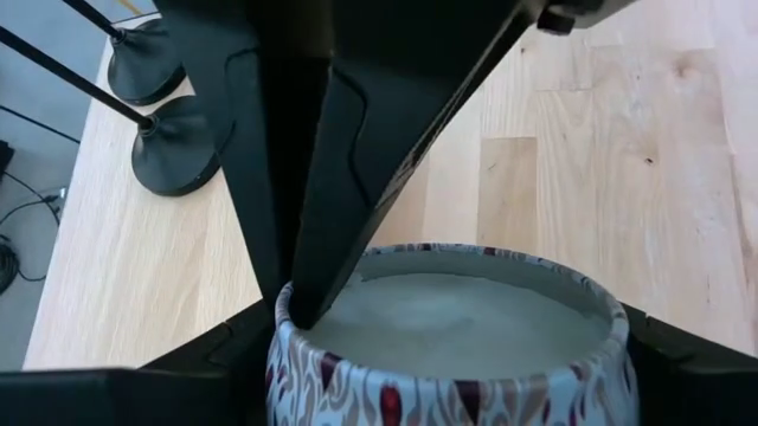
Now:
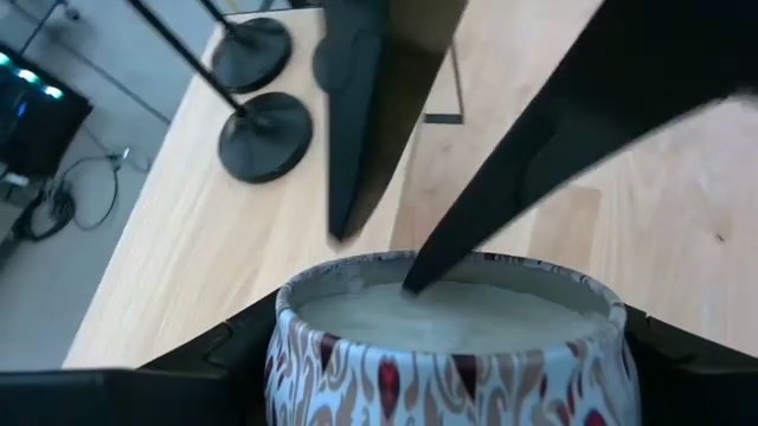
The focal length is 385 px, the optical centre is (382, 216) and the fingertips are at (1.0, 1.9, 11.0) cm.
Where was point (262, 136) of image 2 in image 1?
[173, 145]
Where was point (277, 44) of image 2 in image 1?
[170, 45]
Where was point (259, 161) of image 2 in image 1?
[177, 172]
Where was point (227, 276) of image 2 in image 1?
[168, 297]
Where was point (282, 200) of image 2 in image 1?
[210, 208]
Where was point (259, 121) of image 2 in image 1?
[165, 129]
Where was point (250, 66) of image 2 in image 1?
[150, 74]
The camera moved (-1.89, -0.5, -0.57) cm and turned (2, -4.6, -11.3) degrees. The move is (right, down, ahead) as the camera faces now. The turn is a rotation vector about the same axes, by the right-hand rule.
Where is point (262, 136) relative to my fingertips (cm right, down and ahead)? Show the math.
In image 1: (173, 145)
Lens distortion: small
With the camera's turn undone = (173, 145) rotated by (-2, 4.6, 11.3) degrees = (228, 126)
Parallax in x = 228 - 262 = -34 px
Pixels from centre = 228 - 382 = -154 px
Depth = (focal length · move right - pixels from centre · move ahead) / parallax = (385 · (-1.89) - (-154) · (-0.57)) / (-34) = (-727.65 - 87.78) / (-34) = -815.43 / (-34) = 24.0 cm
Right of the camera = (x - centre x) · depth / focal length = (262 - 382) · 24.0 / 385 = -7.5 cm
Down from the camera = (y - centre y) · depth / focal length = (136 - 216) · 24.0 / 385 = -5.0 cm
Offset = (right, down, depth) - fingertips = (-7.5, -5.0, 24.0) - (1.0, 1.9, 11.0) = (-8.5, -6.9, 13.0) cm
Is that point where the fingertips would close? no
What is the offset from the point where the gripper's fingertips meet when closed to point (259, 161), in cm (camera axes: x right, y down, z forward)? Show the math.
In image 1: (177, 172)
Lens distortion: small
With the camera's turn undone = (177, 172) rotated by (-2, 4.6, 11.3) degrees = (226, 152)
Parallax in x = 226 - 259 = -33 px
Pixels from centre = 226 - 382 = -156 px
Depth = (focal length · move right - pixels from centre · move ahead) / parallax = (385 · (-1.89) - (-156) · (-0.57)) / (-33) = (-727.65 - 88.92) / (-33) = -816.57 / (-33) = 24.7 cm
Right of the camera = (x - centre x) · depth / focal length = (259 - 382) · 24.7 / 385 = -7.9 cm
Down from the camera = (y - centre y) · depth / focal length = (161 - 216) · 24.7 / 385 = -3.5 cm
Offset = (right, down, depth) - fingertips = (-7.9, -3.5, 24.7) - (1.0, 1.9, 11.0) = (-8.9, -5.4, 13.7) cm
Is that point where the fingertips would close? no
